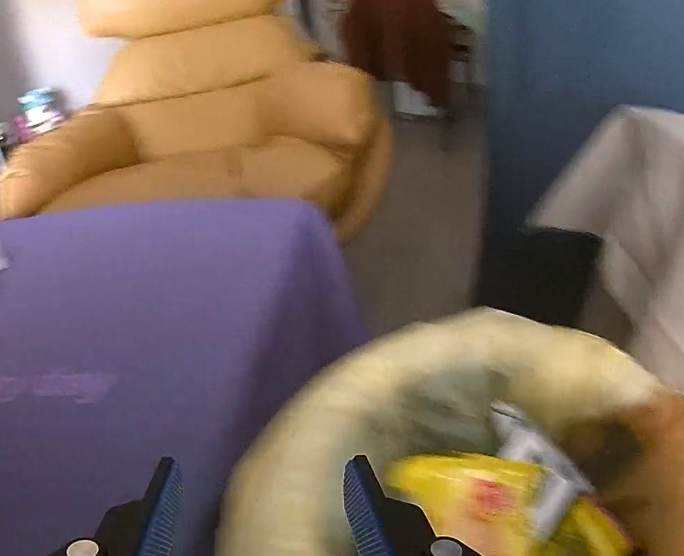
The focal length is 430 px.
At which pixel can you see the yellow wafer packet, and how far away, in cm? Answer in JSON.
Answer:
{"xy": [493, 506], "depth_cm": 16.9}

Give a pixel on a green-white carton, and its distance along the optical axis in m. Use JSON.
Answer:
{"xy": [534, 450], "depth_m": 0.217}

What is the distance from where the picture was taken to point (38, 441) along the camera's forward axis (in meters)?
0.21

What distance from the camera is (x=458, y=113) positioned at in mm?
3095

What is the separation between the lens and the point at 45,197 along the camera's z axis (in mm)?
656

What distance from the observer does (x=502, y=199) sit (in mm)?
548

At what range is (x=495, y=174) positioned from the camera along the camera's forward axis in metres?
0.53

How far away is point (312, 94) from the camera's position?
2.199 ft

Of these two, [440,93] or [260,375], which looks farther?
[440,93]

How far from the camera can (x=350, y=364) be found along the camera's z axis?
0.23 metres

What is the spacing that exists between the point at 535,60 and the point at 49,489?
1.993 feet

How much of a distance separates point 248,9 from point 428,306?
95.7 cm

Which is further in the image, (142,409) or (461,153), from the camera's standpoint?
(461,153)

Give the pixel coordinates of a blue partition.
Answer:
(632, 45)

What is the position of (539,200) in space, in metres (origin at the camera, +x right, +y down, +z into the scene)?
(0.261, -0.111, 0.525)

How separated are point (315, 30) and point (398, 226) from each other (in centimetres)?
308.2

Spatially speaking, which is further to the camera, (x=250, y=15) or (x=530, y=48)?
(x=250, y=15)

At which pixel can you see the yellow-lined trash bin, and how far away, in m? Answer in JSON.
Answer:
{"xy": [297, 520], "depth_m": 0.150}

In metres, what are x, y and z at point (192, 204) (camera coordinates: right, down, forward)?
(-0.168, -0.090, 0.477)

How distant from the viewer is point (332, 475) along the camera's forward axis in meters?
0.18

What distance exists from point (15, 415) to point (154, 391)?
0.11 metres
